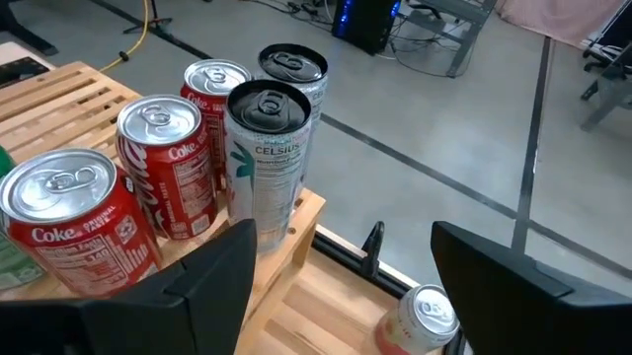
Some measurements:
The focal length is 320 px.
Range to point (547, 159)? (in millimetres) roughly 2214 millimetres
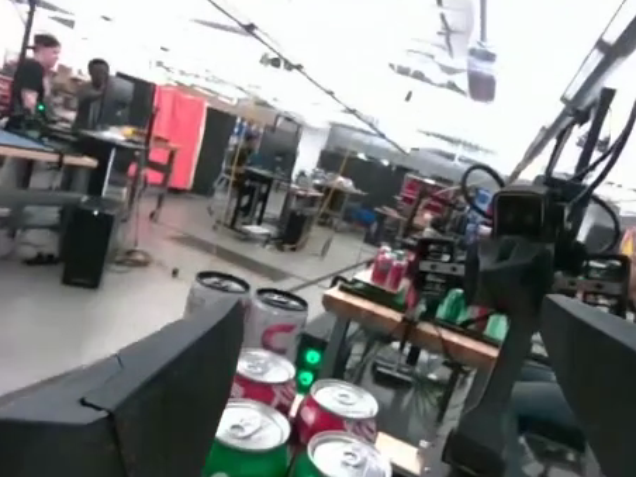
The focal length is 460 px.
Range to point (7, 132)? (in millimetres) roughly 3339 millimetres
